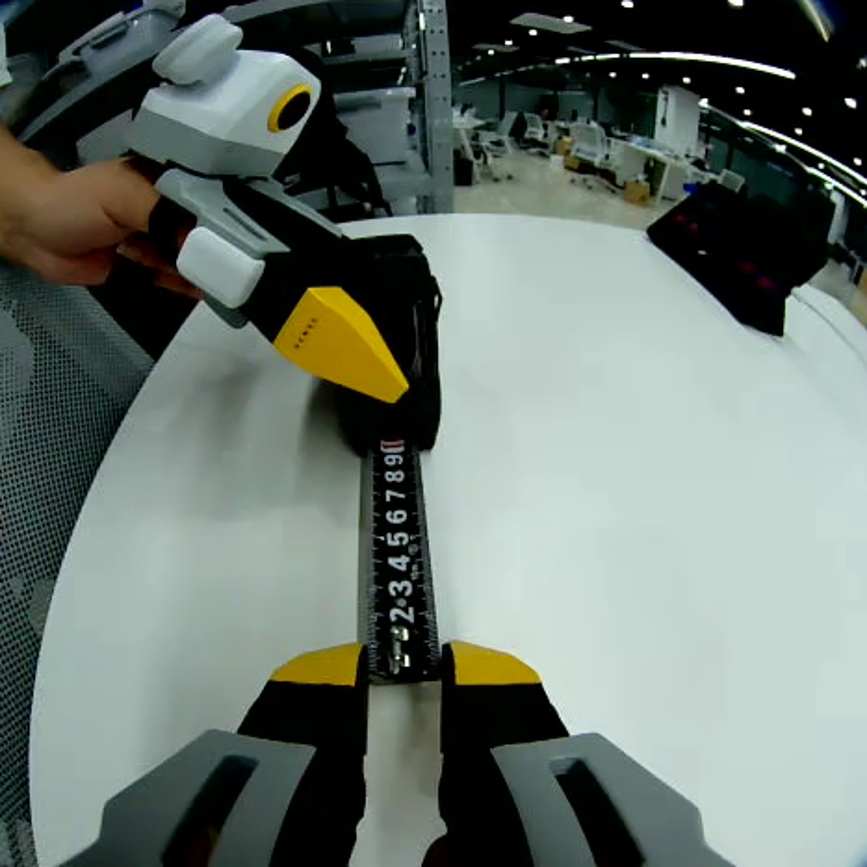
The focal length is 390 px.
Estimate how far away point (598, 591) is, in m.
0.140
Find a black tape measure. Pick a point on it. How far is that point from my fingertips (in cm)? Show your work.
Where the fingertips would meet: pixel (419, 626), depth ≈ 12.5 cm
Black tape measure: pixel (398, 598), depth ≈ 12.2 cm
Ahead = object depth - fingertip depth = 12.2 - 12.5 = -0.3 cm
Right of the fingertips ≈ -0.7 cm
Down from the fingertips ≈ -1.2 cm
Total distance = sqrt(ahead^2 + right^2 + down^2) = sqrt((-0.3)^2 + (-0.7)^2 + (-1.2)^2) = 1.4 cm
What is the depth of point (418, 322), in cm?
16.7
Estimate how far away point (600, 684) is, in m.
0.115
